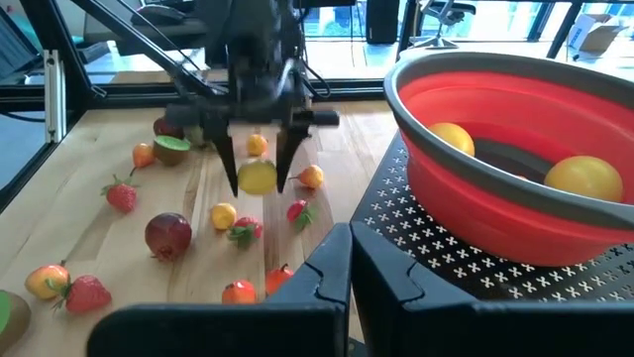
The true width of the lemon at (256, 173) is 4.3 centimeters.
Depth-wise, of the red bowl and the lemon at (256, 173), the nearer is the red bowl.
